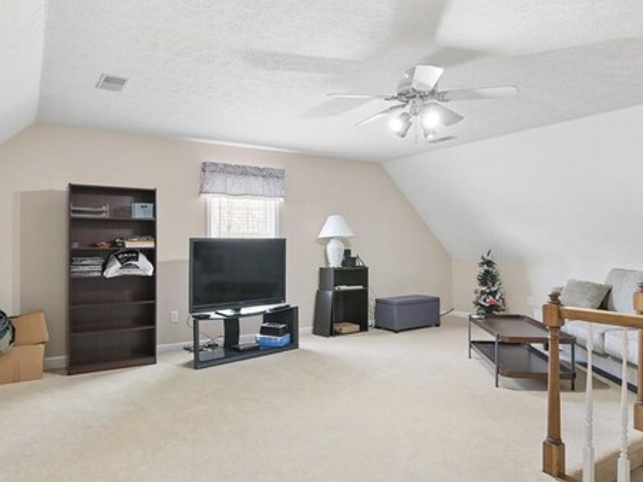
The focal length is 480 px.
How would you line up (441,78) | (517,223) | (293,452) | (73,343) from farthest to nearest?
(517,223)
(73,343)
(441,78)
(293,452)

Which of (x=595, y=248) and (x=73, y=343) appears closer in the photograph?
(x=73, y=343)

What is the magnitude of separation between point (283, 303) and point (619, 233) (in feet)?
12.7

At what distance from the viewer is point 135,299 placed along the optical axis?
4.87 m

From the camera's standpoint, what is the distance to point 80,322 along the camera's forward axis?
4.59 metres

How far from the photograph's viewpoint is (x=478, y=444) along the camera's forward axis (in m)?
2.99

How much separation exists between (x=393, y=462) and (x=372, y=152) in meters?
4.32

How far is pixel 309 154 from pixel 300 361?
9.17 ft

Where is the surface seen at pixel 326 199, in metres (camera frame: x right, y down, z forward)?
(0.06, -0.56, 6.57)

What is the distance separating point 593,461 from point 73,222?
4.59 meters

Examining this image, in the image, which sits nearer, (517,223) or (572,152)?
(572,152)

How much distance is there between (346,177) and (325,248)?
108 centimetres

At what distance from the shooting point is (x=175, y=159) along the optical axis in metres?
5.34

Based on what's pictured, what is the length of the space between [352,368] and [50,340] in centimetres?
295

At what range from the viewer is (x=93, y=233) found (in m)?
4.72

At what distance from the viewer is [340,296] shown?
21.3ft

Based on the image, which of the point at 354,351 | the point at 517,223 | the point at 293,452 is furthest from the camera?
the point at 517,223

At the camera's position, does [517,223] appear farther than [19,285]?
Yes

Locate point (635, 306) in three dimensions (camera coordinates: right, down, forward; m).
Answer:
(2.21, 0.46, 3.48)

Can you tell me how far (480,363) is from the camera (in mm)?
4918

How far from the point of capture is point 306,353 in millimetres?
5246

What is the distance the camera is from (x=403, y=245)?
742 centimetres

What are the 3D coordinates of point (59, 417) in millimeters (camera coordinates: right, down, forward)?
(-1855, 1246, 3281)
